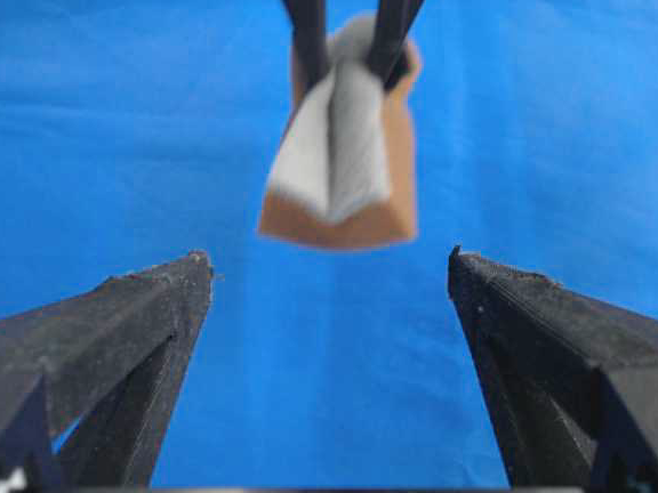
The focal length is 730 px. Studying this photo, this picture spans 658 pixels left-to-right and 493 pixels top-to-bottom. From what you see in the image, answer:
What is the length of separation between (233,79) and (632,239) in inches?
8.86

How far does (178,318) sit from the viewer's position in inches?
5.63

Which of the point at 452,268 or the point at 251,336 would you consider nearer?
the point at 452,268

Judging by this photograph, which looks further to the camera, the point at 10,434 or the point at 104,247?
the point at 104,247

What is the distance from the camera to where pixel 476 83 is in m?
0.406

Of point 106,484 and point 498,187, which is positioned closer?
point 106,484

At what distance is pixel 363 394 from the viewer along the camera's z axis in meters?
0.319

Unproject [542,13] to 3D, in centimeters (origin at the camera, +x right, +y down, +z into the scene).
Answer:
(12.8, -14.0, 43.6)

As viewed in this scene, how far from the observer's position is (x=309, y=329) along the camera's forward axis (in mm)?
331

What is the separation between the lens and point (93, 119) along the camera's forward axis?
37.9cm

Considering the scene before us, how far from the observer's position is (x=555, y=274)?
354 millimetres

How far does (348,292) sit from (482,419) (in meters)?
0.082

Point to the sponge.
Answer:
(340, 161)

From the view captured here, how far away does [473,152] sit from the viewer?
0.385 meters

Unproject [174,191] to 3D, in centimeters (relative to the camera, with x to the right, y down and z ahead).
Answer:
(-7.7, -2.8, 36.2)

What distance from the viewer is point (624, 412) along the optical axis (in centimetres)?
8.8

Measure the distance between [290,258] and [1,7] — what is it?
0.227m

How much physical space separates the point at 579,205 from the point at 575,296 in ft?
0.868
